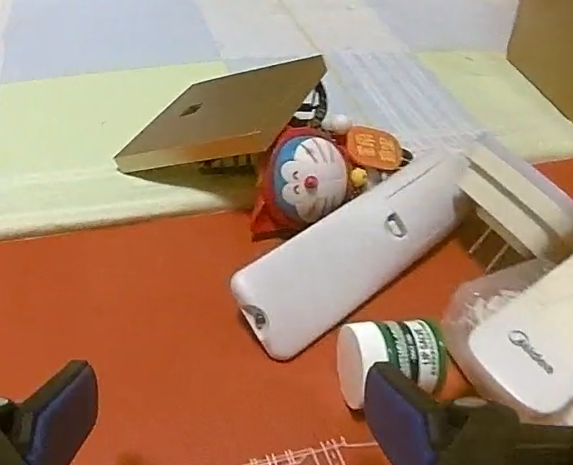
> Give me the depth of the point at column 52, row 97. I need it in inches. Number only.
13.8
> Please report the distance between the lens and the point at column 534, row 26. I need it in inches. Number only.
16.4
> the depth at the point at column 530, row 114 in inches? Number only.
15.8
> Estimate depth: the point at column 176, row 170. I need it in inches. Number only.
12.3
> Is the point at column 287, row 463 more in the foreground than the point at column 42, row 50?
Yes.
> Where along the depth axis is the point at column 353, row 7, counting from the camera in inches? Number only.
19.3
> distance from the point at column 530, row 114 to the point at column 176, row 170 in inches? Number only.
9.7
